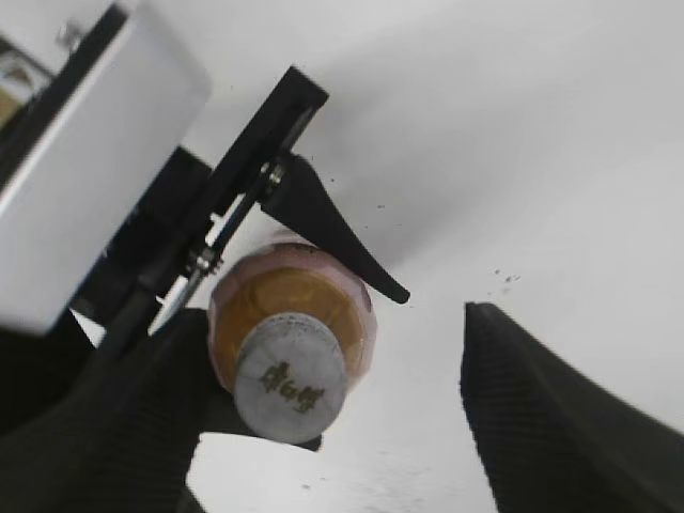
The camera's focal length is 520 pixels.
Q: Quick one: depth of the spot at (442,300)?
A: 0.360 meters
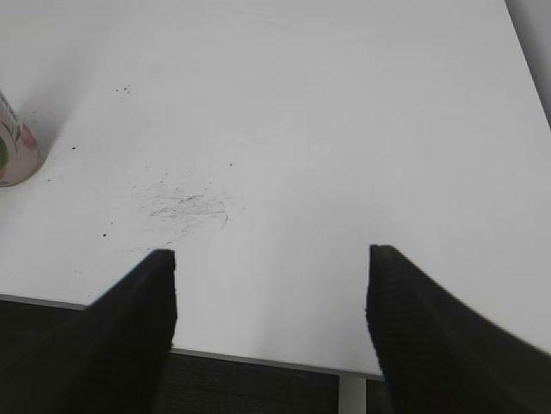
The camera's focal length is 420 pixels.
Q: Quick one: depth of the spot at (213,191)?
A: 0.421 meters
